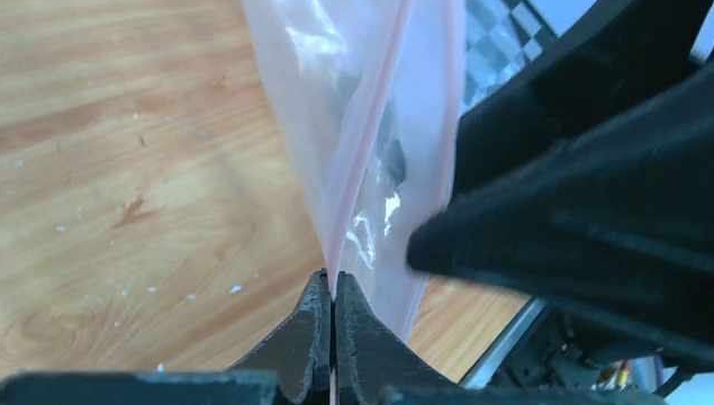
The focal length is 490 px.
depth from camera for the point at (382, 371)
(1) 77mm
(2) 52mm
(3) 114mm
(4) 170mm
(1)
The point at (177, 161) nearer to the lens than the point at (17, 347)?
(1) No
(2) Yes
(1)
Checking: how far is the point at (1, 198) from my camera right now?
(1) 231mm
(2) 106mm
(1)
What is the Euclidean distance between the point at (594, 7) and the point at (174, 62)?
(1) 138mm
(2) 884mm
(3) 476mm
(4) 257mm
(4)
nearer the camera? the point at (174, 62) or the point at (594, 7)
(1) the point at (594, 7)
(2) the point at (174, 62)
(1)
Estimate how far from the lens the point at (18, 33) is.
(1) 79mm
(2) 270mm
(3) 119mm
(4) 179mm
(2)
